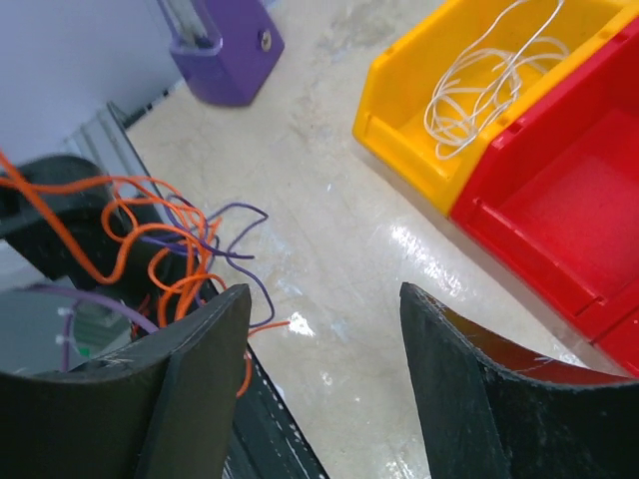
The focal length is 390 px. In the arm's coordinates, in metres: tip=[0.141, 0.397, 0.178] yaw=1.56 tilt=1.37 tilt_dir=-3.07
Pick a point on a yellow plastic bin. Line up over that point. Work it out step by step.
Yellow plastic bin: pixel (402, 79)
Spot straight below the gripper: (401, 366)
Error right in the image ≈ 0.031 m
Error up in the image ≈ 0.224 m
Image right, in the arm's axes = (cos(yaw), sin(yaw)) = (cos(1.56), sin(1.56)) = (0.011, 1.000)
Image up, in the arm's axes = (-sin(yaw), cos(yaw)) = (-1.000, 0.011)
Move = error right × image right + error up × image up = 0.031 × (0.011, 1.000) + 0.224 × (-1.000, 0.011) = (-0.224, 0.033) m
Target = tip + move = (0.141, 0.397) + (-0.224, 0.033) = (-0.083, 0.430) m
Length of the move = √((-0.224)² + 0.033²) = 0.226 m
Lined up to begin with (within 0.02 m)? 0.226 ≥ 0.02, so no
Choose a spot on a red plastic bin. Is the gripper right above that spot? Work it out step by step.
Red plastic bin: pixel (549, 200)
Spot straight below the gripper: (401, 366)
Error right in the image ≈ 0.124 m
Error up in the image ≈ 0.115 m
Image right, in the arm's axes = (cos(yaw), sin(yaw)) = (cos(1.56), sin(1.56)) = (0.011, 1.000)
Image up, in the arm's axes = (-sin(yaw), cos(yaw)) = (-1.000, 0.011)
Move = error right × image right + error up × image up = 0.124 × (0.011, 1.000) + 0.115 × (-1.000, 0.011) = (-0.114, 0.125) m
Target = tip + move = (0.141, 0.397) + (-0.114, 0.125) = (0.027, 0.522) m
Length of the move = √((-0.114)² + 0.125²) = 0.169 m
Lined up (within 0.02 m)? 0.169 ≥ 0.02, so no
